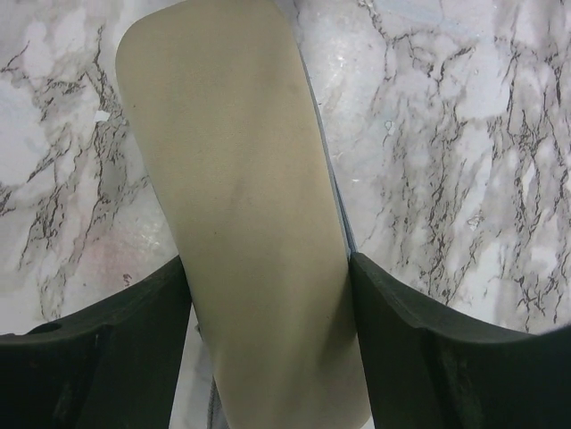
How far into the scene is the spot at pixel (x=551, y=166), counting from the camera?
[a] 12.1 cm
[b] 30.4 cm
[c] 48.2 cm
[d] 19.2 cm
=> [d]
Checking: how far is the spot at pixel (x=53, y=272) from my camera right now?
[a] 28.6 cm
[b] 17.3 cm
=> [b]
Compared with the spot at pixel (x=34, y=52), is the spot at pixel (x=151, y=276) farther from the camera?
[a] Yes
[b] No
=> [b]
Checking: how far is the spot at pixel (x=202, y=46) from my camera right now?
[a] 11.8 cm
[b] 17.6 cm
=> [a]
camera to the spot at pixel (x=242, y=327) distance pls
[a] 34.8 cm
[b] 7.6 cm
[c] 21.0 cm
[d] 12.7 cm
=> [d]
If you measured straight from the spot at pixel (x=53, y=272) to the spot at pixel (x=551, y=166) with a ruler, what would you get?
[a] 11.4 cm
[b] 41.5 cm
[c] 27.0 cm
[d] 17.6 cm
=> [c]
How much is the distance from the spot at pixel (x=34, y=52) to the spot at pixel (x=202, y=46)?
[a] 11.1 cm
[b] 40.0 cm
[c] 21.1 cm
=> [a]
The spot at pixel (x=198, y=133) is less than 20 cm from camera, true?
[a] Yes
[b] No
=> [a]
